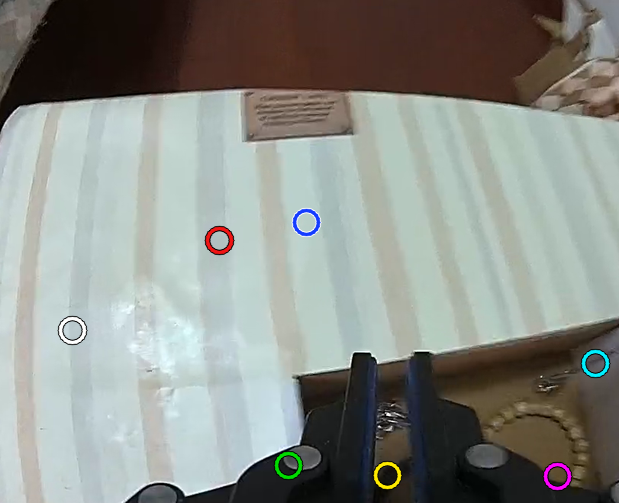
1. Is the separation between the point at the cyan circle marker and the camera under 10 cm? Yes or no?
No
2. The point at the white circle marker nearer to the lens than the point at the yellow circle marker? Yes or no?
No
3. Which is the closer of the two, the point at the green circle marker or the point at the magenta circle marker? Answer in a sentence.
Looking at the point at the green circle marker and the point at the magenta circle marker, the camera sits closer to the point at the green circle marker.
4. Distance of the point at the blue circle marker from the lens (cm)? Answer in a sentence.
The distance between the lens and the point at the blue circle marker is 28 cm.
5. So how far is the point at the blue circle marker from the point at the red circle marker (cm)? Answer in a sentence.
The point at the blue circle marker and the point at the red circle marker are 5 cm apart.
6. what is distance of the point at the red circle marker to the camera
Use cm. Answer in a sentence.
The point at the red circle marker is at a depth of 28 cm.
